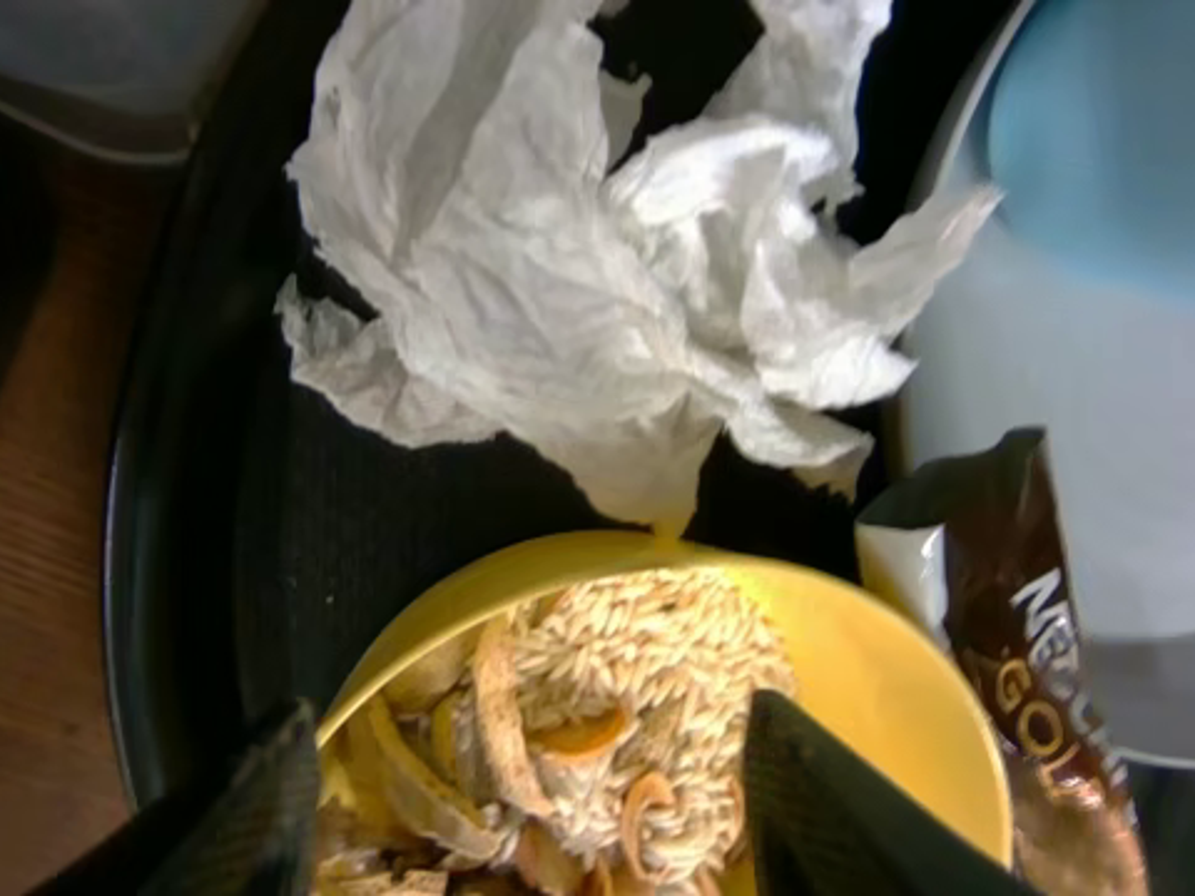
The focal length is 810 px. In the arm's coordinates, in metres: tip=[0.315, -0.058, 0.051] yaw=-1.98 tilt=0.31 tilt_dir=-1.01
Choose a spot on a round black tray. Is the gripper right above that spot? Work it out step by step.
Round black tray: at (282, 526)
Spot straight below the gripper: (486, 597)
Gap right in the picture ≈ -0.036 m
Gap up in the picture ≈ 0.010 m
Picture right, in the arm's axes = (cos(yaw), sin(yaw)) = (cos(-1.98), sin(-1.98)) = (-0.398, -0.917)
Picture up, in the arm's axes = (-sin(yaw), cos(yaw)) = (0.917, -0.398)
Move = gap right × picture right + gap up × picture up = -0.036 × (-0.398, -0.917) + 0.010 × (0.917, -0.398) = (0.023, 0.029) m
New position = tip + move = (0.315, -0.058) + (0.023, 0.029) = (0.338, -0.029) m
Length of the move = √(0.023² + 0.029²) = 0.037 m
Lined up (within 0.02 m)? 0.037 ≥ 0.02, so no
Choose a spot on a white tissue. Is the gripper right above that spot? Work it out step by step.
White tissue: at (638, 309)
Spot straight below the gripper: (486, 597)
Gap right in the picture ≈ 0.016 m
Gap up in the picture ≈ 0.049 m
Picture right, in the arm's axes = (cos(yaw), sin(yaw)) = (cos(-1.98), sin(-1.98)) = (-0.398, -0.917)
Picture up, in the arm's axes = (-sin(yaw), cos(yaw)) = (0.917, -0.398)
Move = gap right × picture right + gap up × picture up = 0.016 × (-0.398, -0.917) + 0.049 × (0.917, -0.398) = (0.039, -0.034) m
New position = tip + move = (0.315, -0.058) + (0.039, -0.034) = (0.354, -0.092) m
Length of the move = √(0.039² + (-0.034)²) = 0.052 m
Lined up (within 0.02 m)? 0.052 ≥ 0.02, so no
